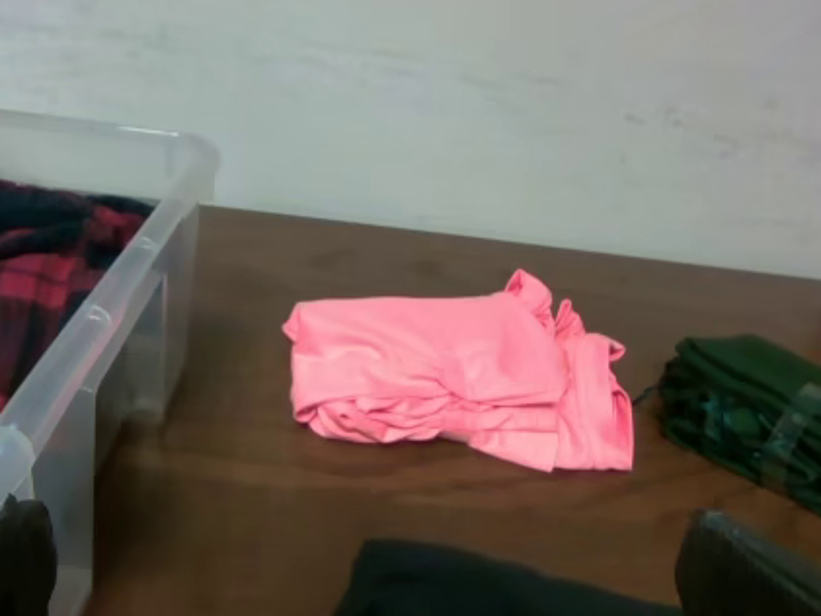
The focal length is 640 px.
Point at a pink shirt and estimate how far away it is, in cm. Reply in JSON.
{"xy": [484, 373], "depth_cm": 35.7}
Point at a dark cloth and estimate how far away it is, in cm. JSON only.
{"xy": [445, 613], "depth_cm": 25.0}
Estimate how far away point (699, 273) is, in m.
0.622
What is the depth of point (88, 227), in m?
0.285
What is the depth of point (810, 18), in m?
0.531
